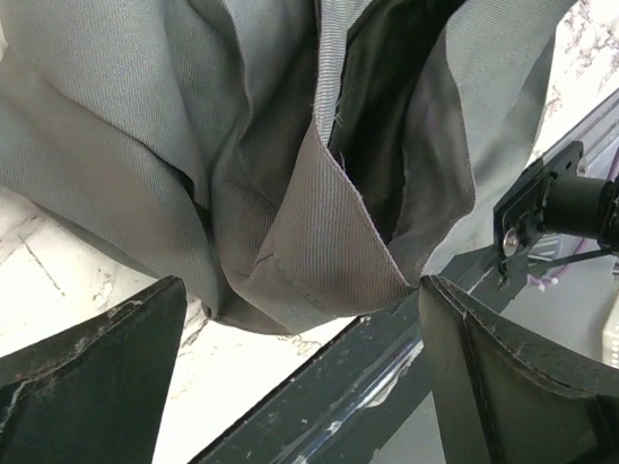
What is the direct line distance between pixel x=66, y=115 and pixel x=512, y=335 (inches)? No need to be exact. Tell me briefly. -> Pixel x=66, y=115 and pixel x=512, y=335 are 6 inches apart.
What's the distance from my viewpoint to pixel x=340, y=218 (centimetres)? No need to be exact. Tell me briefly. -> The distance between the lens and pixel x=340, y=218 is 13 centimetres.
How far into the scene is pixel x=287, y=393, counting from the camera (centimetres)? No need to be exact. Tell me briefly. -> Measured from the camera, pixel x=287, y=393 is 31 centimetres away.
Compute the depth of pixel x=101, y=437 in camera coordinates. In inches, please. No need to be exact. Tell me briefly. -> The distance from the camera to pixel x=101, y=437 is 4 inches.
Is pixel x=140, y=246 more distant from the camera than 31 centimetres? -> Nope
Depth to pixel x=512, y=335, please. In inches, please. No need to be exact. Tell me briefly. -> Along the camera's viewing axis, pixel x=512, y=335 is 4 inches out.
